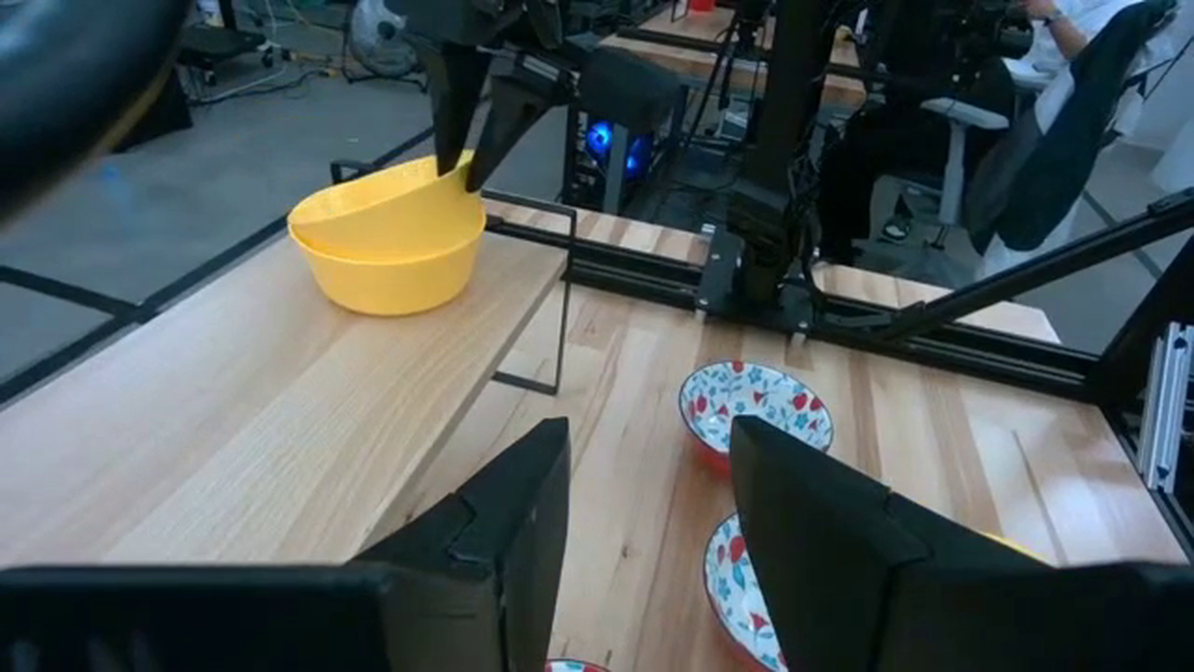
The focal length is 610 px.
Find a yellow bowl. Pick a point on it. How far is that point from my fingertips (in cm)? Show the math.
Where the fingertips would meet: pixel (657, 447), depth ≈ 11.0 cm
Yellow bowl: pixel (396, 215), depth ≈ 34.3 cm
Forward = object depth - fingertip depth = 34.3 - 11.0 = 23.3 cm
Right of the fingertips ≈ -12.6 cm
Down from the fingertips ≈ -9.1 cm
Straight-line distance = sqrt(forward^2 + right^2 + down^2) = sqrt(23.3^2 + (-12.6)^2 + (-9.1)^2) = 28.0 cm
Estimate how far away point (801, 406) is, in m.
0.502
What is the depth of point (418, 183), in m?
0.395
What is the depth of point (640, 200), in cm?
272.0
